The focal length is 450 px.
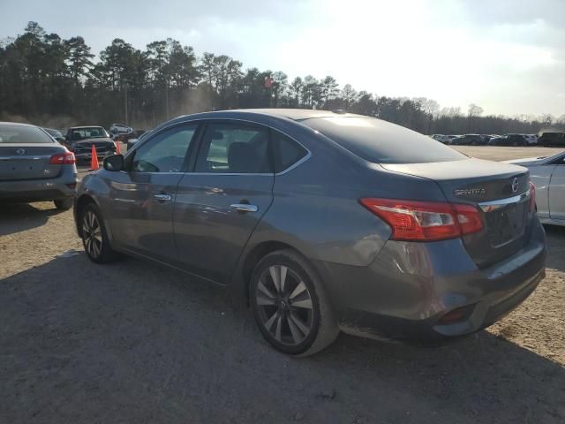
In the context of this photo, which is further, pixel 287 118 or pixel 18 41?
pixel 18 41

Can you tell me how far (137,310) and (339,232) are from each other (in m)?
2.07

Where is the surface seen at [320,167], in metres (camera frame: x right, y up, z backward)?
(0.24, 0.28, -2.86)

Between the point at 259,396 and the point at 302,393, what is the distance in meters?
0.26

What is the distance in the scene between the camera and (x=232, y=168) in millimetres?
3396

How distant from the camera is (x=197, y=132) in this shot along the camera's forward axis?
12.5 ft

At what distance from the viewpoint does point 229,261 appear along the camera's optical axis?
334 cm

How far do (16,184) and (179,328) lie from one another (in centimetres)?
486

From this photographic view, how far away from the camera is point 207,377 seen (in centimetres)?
282

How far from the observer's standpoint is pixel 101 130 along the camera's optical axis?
1897 cm

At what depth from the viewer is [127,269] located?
4.84m

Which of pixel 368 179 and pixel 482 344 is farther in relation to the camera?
pixel 482 344

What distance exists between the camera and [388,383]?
9.12ft

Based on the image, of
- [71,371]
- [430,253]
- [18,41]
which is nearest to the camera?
[430,253]

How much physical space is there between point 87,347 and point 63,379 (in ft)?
1.29

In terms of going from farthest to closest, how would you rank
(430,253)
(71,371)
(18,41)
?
(18,41) > (71,371) > (430,253)

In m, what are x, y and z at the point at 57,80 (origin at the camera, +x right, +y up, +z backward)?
(-38.51, 22.47, -77.25)

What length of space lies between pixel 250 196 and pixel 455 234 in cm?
139

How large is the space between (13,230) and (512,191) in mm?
6561

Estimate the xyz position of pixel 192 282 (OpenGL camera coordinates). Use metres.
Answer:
(-0.89, -0.70, -4.49)

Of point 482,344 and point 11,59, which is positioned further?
point 11,59

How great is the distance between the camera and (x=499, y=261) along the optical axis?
269 cm

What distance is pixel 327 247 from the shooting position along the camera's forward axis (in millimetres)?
2684
